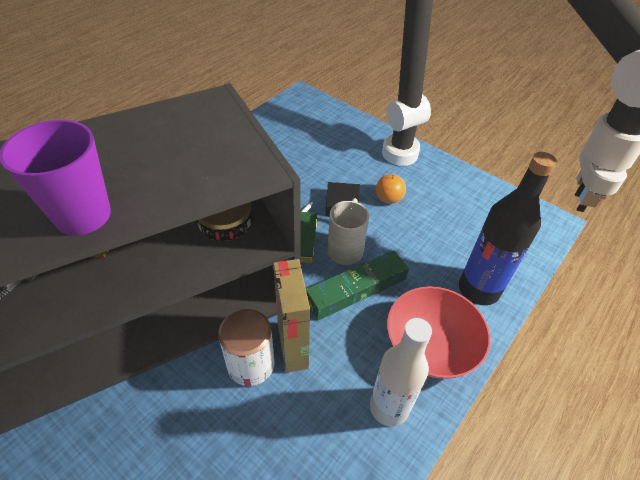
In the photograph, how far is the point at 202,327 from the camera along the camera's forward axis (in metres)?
0.779

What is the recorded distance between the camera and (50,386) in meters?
0.708

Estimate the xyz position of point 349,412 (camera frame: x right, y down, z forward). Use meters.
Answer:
(0.044, 0.257, 0.706)

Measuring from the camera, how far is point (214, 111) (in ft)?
2.252

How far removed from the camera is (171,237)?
2.350ft

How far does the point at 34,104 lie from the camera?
8.726 feet

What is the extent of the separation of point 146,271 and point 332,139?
0.598 metres

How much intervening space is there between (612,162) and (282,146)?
0.685 meters

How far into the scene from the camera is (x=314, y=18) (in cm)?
342.9

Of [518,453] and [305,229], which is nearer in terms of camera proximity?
[305,229]

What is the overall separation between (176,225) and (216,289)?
0.964 feet

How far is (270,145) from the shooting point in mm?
640

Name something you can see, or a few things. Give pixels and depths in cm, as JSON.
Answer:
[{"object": "box", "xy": [356, 284], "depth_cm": 81.2}, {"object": "bottle", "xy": [401, 375], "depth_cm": 58.0}]

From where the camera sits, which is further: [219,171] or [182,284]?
[182,284]

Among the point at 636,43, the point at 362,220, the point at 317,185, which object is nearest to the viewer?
the point at 636,43

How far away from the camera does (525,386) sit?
1.672m

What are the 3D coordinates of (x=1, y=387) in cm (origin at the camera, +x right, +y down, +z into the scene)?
(-47.4, 21.9, 70.5)

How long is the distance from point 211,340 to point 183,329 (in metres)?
0.051
